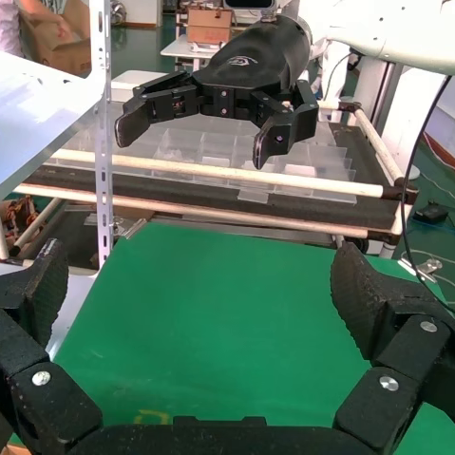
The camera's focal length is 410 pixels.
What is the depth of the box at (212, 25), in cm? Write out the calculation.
Physical size ~ 32.4 cm
Endpoints: (188, 24), (230, 27)
Size in pixels = sqrt((230 - 188)**2 + (27 - 24)**2) = 42 px
Depth = focal length * physical size / size in pixels = 410 * 32.4 / 42 = 316.3 cm
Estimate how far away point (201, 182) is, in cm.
101.8
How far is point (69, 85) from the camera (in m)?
0.59
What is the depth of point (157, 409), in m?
0.49
